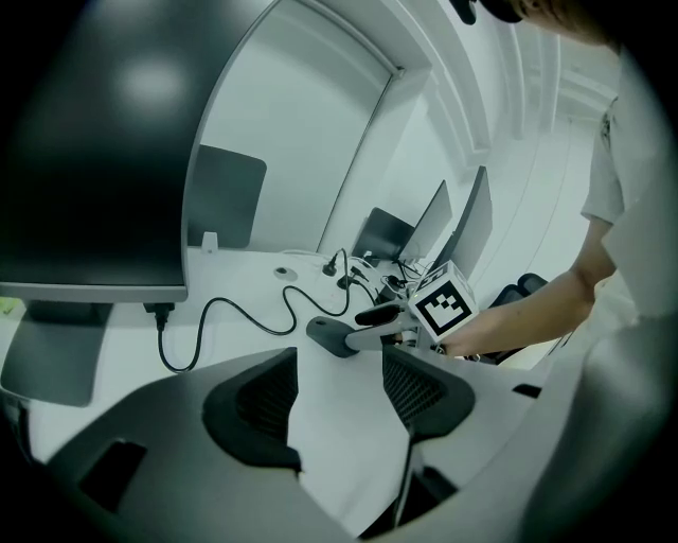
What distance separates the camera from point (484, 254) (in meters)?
1.073

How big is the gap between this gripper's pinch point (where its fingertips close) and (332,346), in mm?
172

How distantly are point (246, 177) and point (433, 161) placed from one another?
3.203 feet

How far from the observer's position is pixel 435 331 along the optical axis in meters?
0.172

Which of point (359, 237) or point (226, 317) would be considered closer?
point (226, 317)

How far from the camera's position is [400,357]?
7.1 centimetres

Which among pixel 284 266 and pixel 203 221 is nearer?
pixel 203 221

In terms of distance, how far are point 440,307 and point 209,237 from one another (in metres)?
0.486

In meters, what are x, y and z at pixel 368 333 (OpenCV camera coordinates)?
(0.041, 0.090, 0.223)

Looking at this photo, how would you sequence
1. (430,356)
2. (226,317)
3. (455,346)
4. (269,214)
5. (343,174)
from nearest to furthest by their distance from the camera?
1. (430,356)
2. (455,346)
3. (226,317)
4. (269,214)
5. (343,174)

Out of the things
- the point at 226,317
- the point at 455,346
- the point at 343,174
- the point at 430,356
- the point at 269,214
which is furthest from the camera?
the point at 343,174

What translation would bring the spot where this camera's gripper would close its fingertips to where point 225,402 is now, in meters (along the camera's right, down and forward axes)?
(-0.048, -0.008, -0.071)

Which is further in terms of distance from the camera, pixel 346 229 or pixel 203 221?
pixel 346 229

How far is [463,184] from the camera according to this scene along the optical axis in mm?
1091

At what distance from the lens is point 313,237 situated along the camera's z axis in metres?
0.837

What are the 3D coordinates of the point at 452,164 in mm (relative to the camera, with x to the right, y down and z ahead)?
(815, -776, 881)

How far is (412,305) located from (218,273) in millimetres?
386

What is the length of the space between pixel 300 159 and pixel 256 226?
33.5 cm

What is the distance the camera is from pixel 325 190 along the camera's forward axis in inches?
28.35

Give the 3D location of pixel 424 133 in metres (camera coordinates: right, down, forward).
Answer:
(0.415, -0.686, 0.582)

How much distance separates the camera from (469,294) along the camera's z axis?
0.163m

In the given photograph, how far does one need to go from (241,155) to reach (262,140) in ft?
0.943

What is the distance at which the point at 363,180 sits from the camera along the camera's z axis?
677 millimetres

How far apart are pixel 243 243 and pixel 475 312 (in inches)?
19.94

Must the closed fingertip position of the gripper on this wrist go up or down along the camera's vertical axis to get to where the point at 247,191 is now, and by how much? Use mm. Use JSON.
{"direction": "up", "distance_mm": 247}

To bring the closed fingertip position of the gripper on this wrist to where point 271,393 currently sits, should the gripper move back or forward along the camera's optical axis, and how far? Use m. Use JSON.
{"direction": "back", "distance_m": 0.042}

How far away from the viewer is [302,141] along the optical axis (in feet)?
1.724
